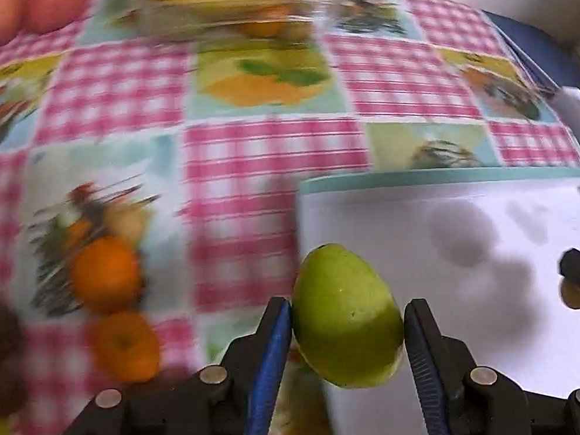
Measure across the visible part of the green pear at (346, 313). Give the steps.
Actual size ≈ 5.0 cm
Opposite edges: (343, 245), (351, 389)
Size in the image = √((351 - 343)² + (389 - 245)²) = 144 px
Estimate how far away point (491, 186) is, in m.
0.26
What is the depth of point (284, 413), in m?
0.16
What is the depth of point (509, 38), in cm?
41.8
